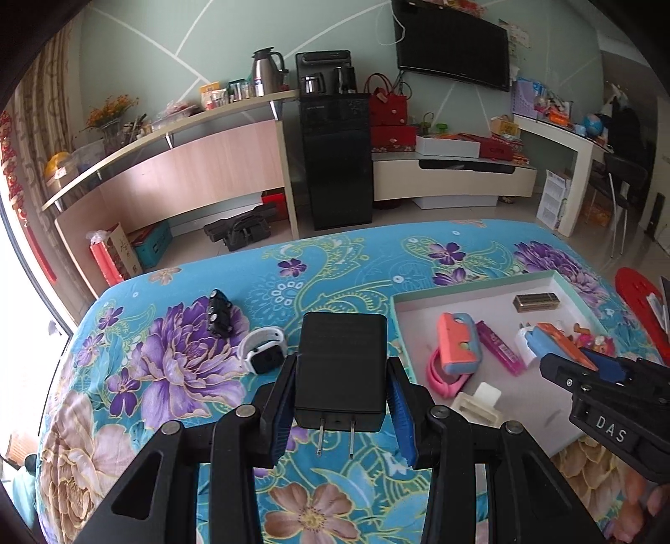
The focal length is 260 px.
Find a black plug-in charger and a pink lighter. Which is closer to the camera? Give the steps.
Black plug-in charger: at (340, 373), depth ~ 10.0 cm
Pink lighter: at (489, 339), depth ~ 25.5 cm
Depths: 10.0 < 25.5
Answer: black plug-in charger
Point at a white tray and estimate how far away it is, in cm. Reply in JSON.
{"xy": [534, 401], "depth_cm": 19.7}
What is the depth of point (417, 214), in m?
1.447
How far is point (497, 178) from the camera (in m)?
1.340
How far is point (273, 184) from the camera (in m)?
1.308
